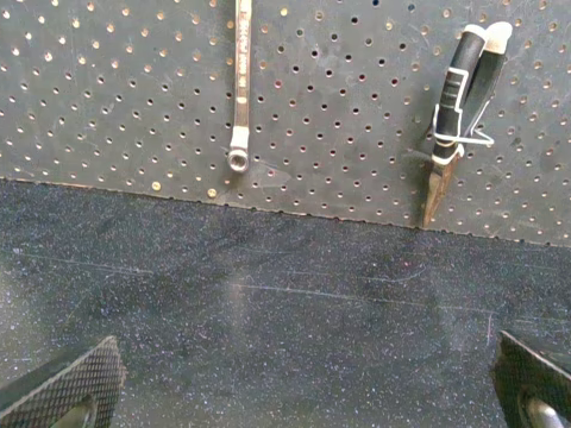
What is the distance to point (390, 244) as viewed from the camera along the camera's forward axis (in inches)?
13.46

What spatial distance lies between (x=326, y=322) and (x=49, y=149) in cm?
28.7

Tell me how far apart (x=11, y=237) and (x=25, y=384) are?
285 millimetres

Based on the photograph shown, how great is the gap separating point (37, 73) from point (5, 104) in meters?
0.04

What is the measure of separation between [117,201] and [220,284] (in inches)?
5.61

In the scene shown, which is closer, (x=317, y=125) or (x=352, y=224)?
(x=317, y=125)

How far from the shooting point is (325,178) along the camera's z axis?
0.34 meters

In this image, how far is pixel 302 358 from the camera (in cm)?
24.1

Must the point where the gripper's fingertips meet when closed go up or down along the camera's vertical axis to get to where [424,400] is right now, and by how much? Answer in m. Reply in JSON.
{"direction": "down", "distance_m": 0.074}

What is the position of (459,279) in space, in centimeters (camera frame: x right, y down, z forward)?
(14.3, 5.4, 31.1)

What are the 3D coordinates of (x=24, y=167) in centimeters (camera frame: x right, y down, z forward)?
(-24.1, -4.3, 36.1)

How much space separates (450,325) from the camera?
0.27 meters

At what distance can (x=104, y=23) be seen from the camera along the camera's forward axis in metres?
0.29

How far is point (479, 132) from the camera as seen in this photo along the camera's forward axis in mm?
311

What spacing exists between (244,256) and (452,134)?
184 millimetres

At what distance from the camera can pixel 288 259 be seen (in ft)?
1.03

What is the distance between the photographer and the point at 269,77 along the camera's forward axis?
0.990 feet

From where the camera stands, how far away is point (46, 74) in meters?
0.32

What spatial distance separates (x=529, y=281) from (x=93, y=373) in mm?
339

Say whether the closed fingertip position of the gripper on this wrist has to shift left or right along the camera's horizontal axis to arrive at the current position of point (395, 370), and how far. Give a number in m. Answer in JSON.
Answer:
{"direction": "right", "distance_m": 0.066}

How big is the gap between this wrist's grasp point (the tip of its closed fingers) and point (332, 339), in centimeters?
16.7

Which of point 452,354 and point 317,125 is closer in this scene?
point 452,354

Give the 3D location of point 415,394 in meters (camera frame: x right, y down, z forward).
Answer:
(0.078, 0.108, 0.227)

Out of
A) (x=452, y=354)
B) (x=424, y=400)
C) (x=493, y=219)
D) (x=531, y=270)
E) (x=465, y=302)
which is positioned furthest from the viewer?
(x=493, y=219)

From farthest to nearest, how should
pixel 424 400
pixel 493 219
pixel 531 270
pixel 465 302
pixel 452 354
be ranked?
pixel 493 219
pixel 531 270
pixel 465 302
pixel 452 354
pixel 424 400

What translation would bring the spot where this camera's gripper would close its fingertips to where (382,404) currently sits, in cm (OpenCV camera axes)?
(5.3, 7.4, 12.3)
